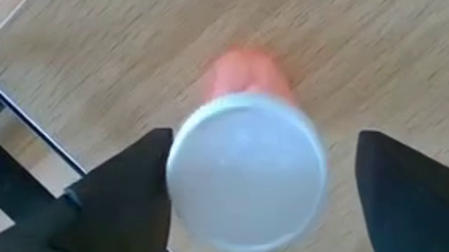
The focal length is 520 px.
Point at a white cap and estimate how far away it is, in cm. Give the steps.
Pixel: (246, 175)
Edge pixels: (167, 174), (327, 174)
Size in pixels = 327 - 167 = 160 px
True size ≈ 2.5 cm
Depth = focal length · true size / size in pixels = 520 · 2.5 / 160 = 8.1 cm
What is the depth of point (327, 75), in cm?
14.0
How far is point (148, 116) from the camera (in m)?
0.14
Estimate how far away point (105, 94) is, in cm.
14.2
